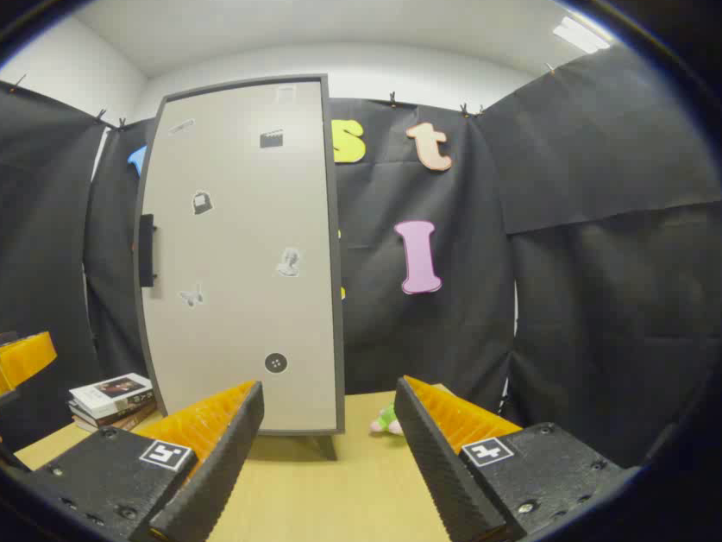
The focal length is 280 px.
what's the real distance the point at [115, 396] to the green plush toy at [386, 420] Around 0.729 m, point to point.
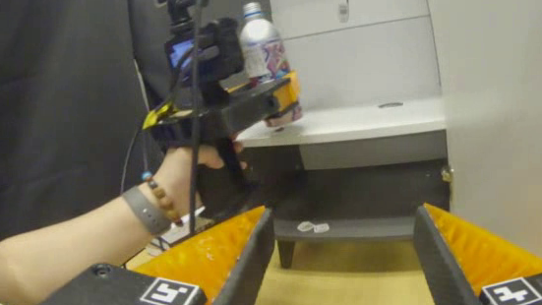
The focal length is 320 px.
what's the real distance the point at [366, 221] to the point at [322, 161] Around 0.274 m, point to point.
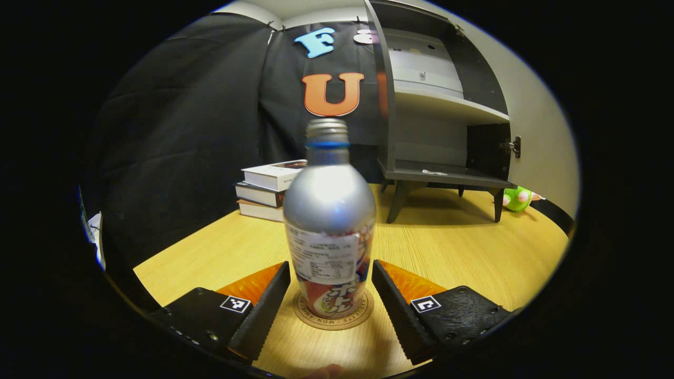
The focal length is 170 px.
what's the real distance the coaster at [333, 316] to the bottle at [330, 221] Around 0.120 m, point to point.
